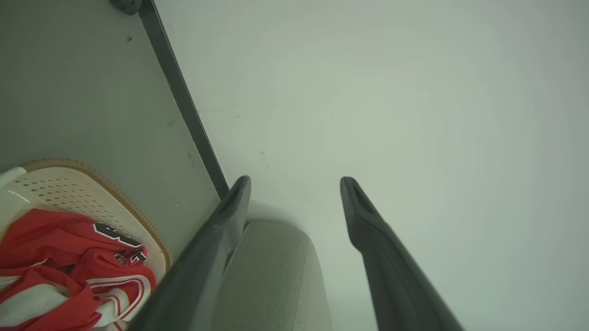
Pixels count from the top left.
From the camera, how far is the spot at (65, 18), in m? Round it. About 0.36 m from the camera.
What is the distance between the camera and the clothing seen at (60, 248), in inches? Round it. It's roughly 12 in from the lens.
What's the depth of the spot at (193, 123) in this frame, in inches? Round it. Close to 25 in.
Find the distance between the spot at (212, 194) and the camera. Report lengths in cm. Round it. Depth: 76 cm.
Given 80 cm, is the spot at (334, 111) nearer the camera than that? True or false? true
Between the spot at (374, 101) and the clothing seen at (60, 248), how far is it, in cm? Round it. They're about 65 cm apart.
